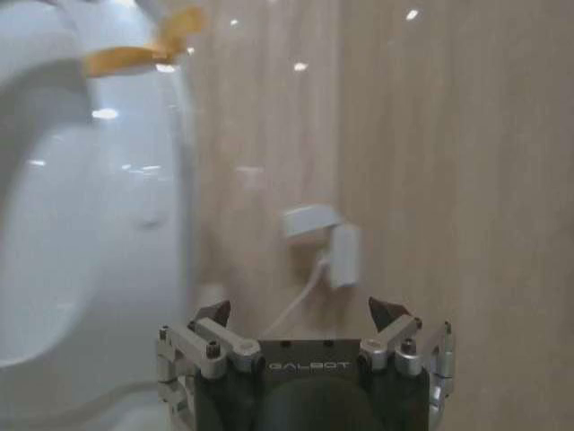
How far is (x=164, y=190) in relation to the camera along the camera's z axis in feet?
0.932

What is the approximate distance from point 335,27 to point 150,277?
24.42 inches

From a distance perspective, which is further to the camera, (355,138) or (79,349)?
(355,138)

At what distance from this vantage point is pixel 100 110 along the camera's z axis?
11.70 inches

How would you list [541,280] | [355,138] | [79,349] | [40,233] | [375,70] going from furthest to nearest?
[355,138] → [375,70] → [40,233] → [79,349] → [541,280]

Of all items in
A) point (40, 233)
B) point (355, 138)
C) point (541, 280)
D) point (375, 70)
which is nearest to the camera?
point (541, 280)

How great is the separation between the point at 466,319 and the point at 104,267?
0.362 metres

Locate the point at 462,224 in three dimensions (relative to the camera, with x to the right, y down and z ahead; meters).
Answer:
(0.182, -0.002, 0.305)

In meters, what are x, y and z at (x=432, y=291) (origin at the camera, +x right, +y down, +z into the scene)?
(0.174, 0.060, 0.354)

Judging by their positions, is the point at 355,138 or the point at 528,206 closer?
the point at 528,206

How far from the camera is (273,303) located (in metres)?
0.625

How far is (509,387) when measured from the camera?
9.82 inches

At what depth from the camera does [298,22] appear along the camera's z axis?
67.7 centimetres

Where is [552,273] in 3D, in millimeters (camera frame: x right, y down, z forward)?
(196, 26, 215)

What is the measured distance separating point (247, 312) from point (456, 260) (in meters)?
0.421

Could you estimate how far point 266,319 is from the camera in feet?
2.038

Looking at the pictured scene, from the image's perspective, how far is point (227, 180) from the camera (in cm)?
63.1

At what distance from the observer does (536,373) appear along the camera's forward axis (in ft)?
0.743

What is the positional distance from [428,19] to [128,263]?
405mm

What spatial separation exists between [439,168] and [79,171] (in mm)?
456

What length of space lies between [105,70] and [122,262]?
0.160 m

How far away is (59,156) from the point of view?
1.230 feet

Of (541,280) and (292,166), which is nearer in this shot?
(541,280)
